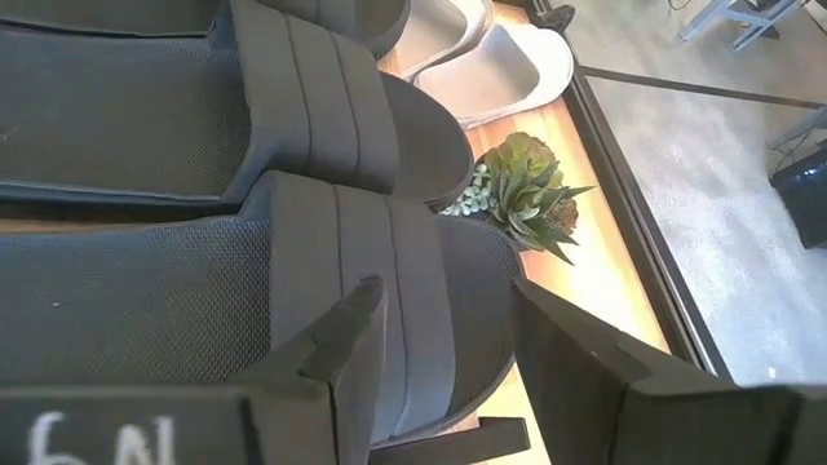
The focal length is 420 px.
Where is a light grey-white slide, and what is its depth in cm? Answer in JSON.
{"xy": [509, 76], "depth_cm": 50.7}
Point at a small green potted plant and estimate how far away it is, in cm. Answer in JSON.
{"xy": [518, 198], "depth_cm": 33.7}
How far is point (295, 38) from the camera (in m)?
0.172
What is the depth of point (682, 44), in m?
2.954
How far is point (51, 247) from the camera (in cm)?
13.7
